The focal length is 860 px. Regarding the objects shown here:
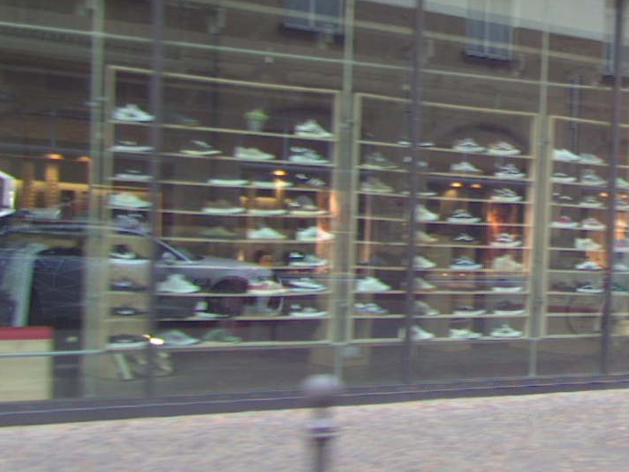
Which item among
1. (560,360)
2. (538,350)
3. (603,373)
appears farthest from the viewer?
(538,350)

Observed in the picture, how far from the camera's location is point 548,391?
24.4 ft

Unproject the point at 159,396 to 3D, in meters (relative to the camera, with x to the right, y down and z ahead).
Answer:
(-1.09, 1.14, 6.71)

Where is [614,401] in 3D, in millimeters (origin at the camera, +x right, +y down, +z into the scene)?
(2541, 1355, 7010)

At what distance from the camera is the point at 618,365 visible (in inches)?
315

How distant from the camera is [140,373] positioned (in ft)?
22.1

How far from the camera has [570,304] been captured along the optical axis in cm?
957

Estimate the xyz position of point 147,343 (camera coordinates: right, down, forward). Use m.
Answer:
(-1.18, 0.76, 6.72)

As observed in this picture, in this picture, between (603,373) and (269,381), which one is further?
(603,373)

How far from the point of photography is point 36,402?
6.47 m

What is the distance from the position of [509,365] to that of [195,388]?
2.97 m

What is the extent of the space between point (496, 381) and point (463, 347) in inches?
96.8

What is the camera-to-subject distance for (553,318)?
974 cm

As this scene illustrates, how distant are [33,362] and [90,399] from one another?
485mm

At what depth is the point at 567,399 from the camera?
714cm

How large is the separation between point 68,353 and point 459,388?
310 centimetres

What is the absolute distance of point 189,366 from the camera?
6.83 metres

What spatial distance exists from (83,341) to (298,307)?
1594 millimetres

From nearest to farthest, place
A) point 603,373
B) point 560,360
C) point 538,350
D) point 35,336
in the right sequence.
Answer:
point 35,336 < point 603,373 < point 560,360 < point 538,350

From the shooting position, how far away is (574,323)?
31.3 ft

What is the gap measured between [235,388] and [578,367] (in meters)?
3.17

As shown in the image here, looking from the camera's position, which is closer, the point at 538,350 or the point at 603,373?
the point at 603,373
